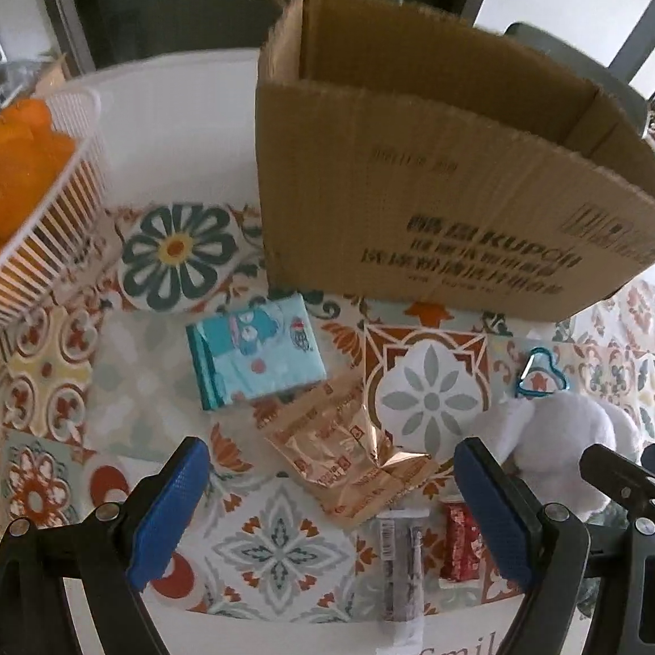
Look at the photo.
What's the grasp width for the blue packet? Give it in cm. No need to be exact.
7 centimetres
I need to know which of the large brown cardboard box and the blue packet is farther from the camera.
Looks like the blue packet.
